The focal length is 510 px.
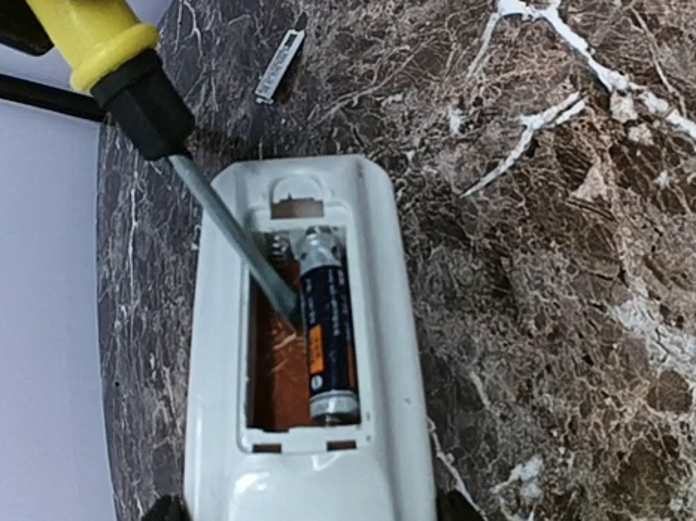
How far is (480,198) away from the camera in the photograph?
226mm

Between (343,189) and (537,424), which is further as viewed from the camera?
(537,424)

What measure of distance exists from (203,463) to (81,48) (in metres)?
0.078

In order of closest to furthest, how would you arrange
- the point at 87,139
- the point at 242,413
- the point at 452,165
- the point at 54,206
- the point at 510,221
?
the point at 242,413, the point at 510,221, the point at 452,165, the point at 54,206, the point at 87,139

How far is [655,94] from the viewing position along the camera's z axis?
0.169 m

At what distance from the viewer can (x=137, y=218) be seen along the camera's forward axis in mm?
538

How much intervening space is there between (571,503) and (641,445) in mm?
36

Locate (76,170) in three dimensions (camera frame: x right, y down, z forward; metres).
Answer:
(-0.428, -0.143, 0.722)

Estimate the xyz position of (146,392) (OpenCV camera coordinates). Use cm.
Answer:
(-19.5, 13.0, 46.1)

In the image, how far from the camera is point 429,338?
0.775 feet

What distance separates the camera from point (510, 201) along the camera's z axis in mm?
214

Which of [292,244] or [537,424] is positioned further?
[537,424]

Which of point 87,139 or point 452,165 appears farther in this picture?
point 87,139

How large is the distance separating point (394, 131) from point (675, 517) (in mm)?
225

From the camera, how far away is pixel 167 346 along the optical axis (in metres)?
0.435

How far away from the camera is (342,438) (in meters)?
0.088

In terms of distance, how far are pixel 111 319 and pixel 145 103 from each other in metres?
0.549

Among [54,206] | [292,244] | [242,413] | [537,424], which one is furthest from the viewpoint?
[54,206]

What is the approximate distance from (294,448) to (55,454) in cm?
58.2

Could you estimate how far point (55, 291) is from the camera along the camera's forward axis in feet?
2.014

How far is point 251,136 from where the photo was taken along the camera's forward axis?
0.377 metres

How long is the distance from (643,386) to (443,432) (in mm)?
94

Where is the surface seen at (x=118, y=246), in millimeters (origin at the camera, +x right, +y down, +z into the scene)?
(-278, -16, 578)
